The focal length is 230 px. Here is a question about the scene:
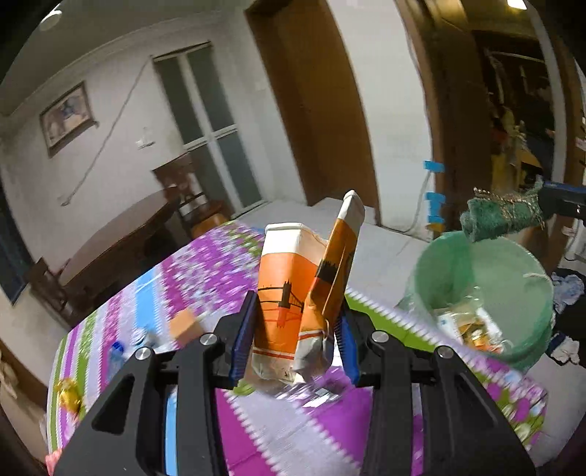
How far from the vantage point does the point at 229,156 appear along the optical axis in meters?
2.308

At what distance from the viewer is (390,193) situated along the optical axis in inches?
55.48

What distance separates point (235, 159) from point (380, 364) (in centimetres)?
259.1

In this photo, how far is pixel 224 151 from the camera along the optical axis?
7.411 feet

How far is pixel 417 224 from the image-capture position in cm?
134.9

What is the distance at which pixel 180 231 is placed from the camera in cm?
199.1

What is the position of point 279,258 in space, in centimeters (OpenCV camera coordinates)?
(-0.9, 0.8, 12.1)

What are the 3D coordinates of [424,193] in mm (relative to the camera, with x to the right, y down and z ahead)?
(790, -302, 1190)

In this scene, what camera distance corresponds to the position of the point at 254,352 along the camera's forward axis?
0.097 meters

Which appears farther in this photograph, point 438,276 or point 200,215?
point 200,215

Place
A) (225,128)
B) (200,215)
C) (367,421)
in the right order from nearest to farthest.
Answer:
(367,421) < (200,215) < (225,128)

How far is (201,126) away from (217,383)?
2.520 metres

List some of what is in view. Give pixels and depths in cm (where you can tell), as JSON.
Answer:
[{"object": "worktop", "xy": [183, 285], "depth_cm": 42.5}, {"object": "bin", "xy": [512, 293]}, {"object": "orange carton", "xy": [293, 293], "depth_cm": 11.2}]

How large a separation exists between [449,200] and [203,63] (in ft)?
8.714

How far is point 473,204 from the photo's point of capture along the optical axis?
0.110m

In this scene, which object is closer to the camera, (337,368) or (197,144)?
(337,368)

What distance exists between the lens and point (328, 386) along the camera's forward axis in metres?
0.191

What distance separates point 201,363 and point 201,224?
62.04 inches
